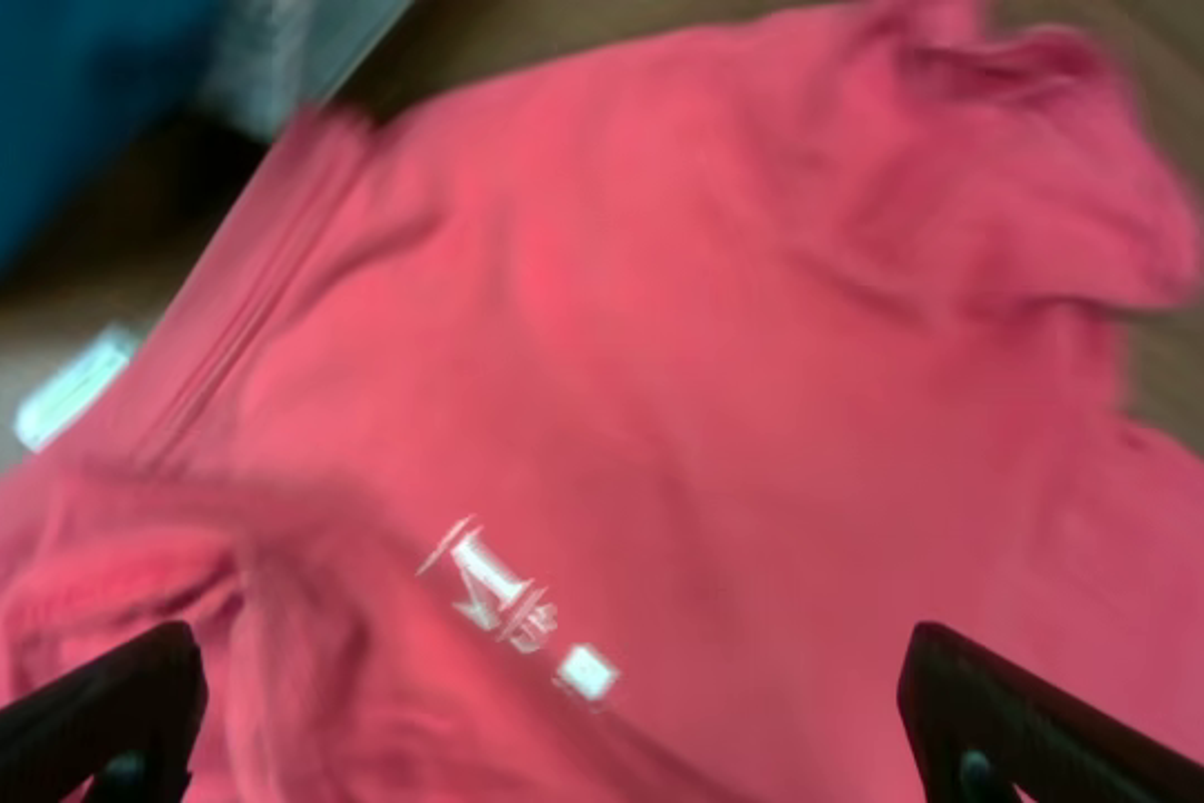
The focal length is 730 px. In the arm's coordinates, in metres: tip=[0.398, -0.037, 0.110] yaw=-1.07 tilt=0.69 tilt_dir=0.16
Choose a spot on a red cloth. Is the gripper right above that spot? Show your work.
Red cloth: pixel (609, 409)
Going straight down, the gripper lands at: (444, 595)
Offset right in the image ≈ 0.051 m
Offset up in the image ≈ 0.058 m
Image right, in the arm's axes = (cos(yaw), sin(yaw)) = (cos(-1.07), sin(-1.07)) = (0.480, -0.877)
Image up, in the arm's axes = (-sin(yaw), cos(yaw)) = (0.877, 0.480)
Move = offset right × image right + offset up × image up = 0.051 × (0.480, -0.877) + 0.058 × (0.877, 0.480) = (0.075, -0.017) m
Target = tip + move = (0.398, -0.037) + (0.075, -0.017) = (0.473, -0.054) m
Length of the move = √(0.075² + (-0.017)²) = 0.077 m
Lined up (within 0.02 m)? 0.077 ≥ 0.02, so no
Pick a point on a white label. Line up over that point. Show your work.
White label: pixel (70, 391)
Going straight down, the gripper lands at: (444, 595)
Offset right in the image ≈ -0.102 m
Offset up in the image ≈ 0.053 m
Image right, in the arm's axes = (cos(yaw), sin(yaw)) = (cos(-1.07), sin(-1.07)) = (0.480, -0.877)
Image up, in the arm's axes = (-sin(yaw), cos(yaw)) = (0.877, 0.480)
Move = offset right × image right + offset up × image up = -0.102 × (0.480, -0.877) + 0.053 × (0.877, 0.480) = (-0.002, 0.115) m
Target = tip + move = (0.398, -0.037) + (-0.002, 0.115) = (0.396, 0.078) m
Length of the move = √((-0.002)² + 0.115²) = 0.115 m
Lined up before the move (within 0.02 m)? 0.115 ≥ 0.02, so no
